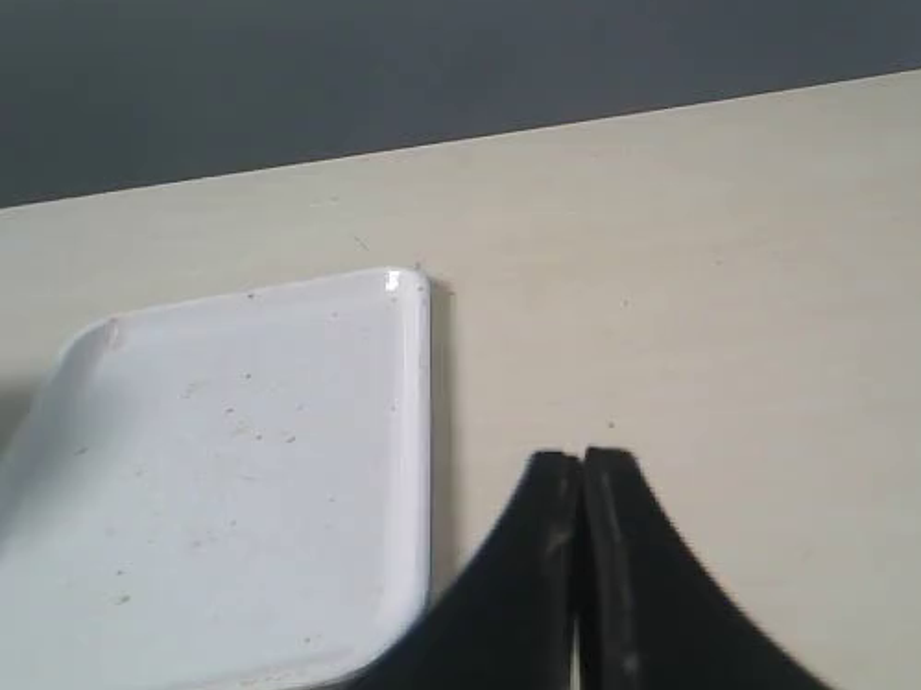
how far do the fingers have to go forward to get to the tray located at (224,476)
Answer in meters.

0.241

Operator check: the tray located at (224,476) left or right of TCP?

left

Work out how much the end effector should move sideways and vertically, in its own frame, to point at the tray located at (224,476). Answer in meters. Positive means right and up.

[-0.154, -0.150]

